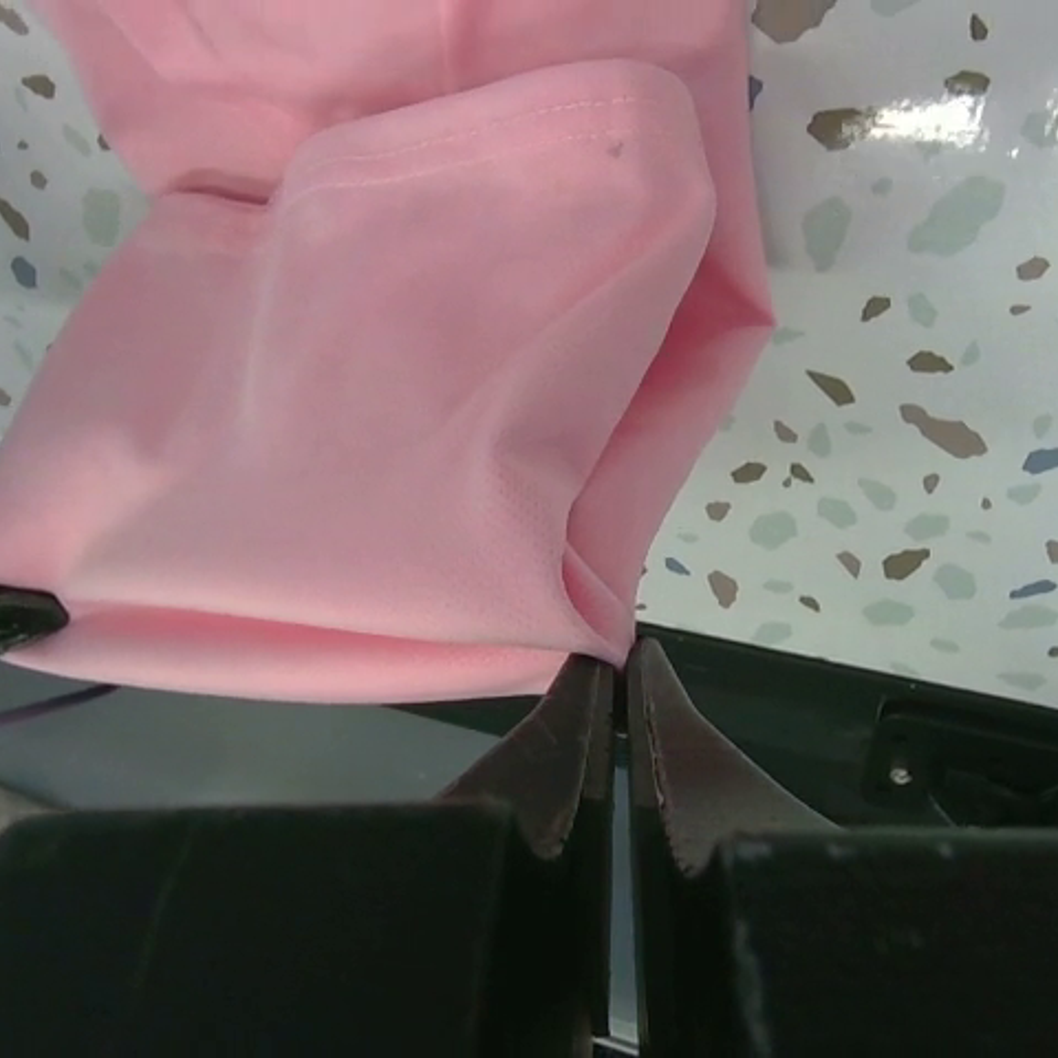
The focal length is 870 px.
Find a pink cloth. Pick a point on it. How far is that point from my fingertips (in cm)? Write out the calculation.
Where the fingertips would meet: pixel (622, 647), depth ≈ 14.9 cm
Pink cloth: pixel (364, 159), depth ≈ 24.7 cm
Forward = object depth - fingertip depth = 24.7 - 14.9 = 9.8 cm
Right of the fingertips ≈ -7.5 cm
Down from the fingertips ≈ -12.8 cm
Total distance = √(forward² + right² + down²) = √(9.8² + (-7.5)² + (-12.8)²) = 17.8 cm
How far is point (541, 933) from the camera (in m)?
0.050
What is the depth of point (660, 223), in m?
0.216
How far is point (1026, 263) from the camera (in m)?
0.240
